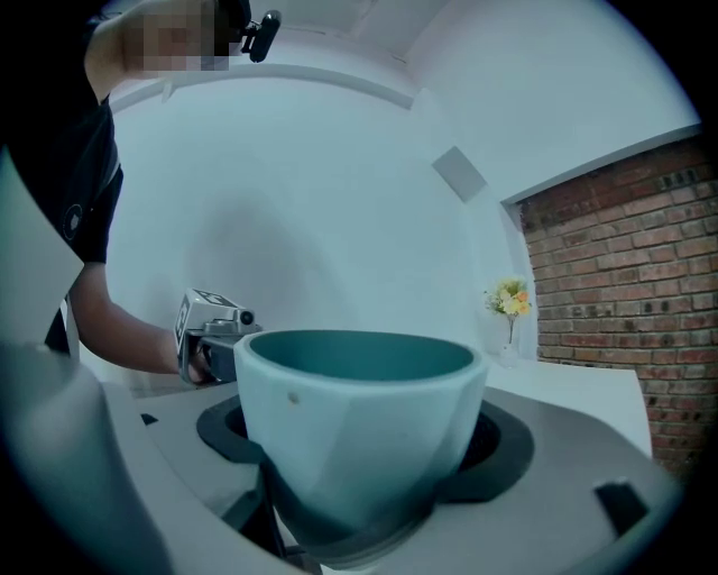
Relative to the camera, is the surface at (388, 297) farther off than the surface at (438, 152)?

no

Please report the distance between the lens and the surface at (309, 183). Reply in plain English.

The surface at (309, 183) is at a depth of 441 millimetres.

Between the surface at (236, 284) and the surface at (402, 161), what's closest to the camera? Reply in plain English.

The surface at (236, 284) and the surface at (402, 161) differ in depth, and the closer of them is the surface at (236, 284).

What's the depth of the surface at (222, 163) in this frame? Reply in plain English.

The surface at (222, 163) lies at roughly 356 millimetres from the camera.

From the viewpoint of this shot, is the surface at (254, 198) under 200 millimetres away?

no

